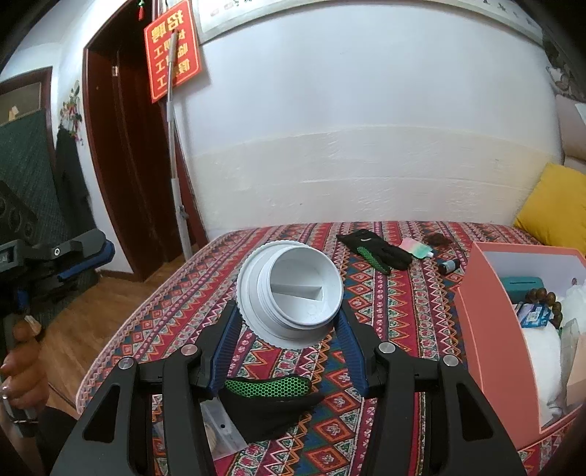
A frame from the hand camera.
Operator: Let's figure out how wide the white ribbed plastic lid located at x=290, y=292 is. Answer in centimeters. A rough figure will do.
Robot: roughly 5 cm
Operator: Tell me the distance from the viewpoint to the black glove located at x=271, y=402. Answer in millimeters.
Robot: It's roughly 211 mm from the lens.
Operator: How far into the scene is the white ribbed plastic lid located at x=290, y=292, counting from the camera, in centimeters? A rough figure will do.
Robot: Roughly 11 cm.
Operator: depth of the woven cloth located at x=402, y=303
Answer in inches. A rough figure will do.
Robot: Depth: 15 in.
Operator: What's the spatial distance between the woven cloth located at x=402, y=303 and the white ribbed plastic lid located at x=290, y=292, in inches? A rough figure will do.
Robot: About 14 in, straight-line.
